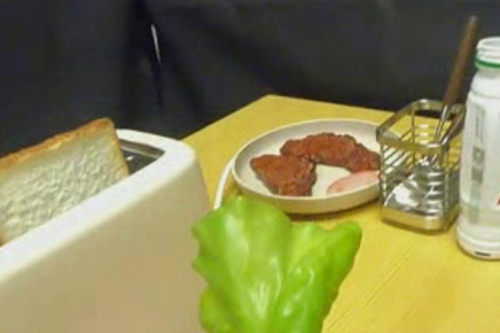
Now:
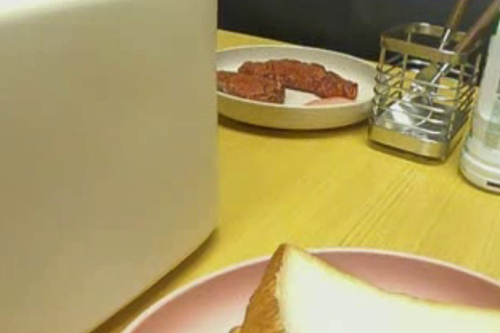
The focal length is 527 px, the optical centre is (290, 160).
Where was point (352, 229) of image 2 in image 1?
[342, 316]
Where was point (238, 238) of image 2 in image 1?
hidden
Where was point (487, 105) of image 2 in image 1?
[465, 189]
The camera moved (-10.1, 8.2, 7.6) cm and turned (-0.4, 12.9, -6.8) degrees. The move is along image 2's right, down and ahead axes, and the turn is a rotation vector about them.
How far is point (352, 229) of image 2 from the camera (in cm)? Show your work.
Same point in image 1: (342, 316)
Lens distortion: too large to triangulate
Estimated depth ~ 33.7 cm
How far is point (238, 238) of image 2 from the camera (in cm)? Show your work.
Same point in image 1: hidden, so can't triangulate
Estimated depth ~ 31.7 cm
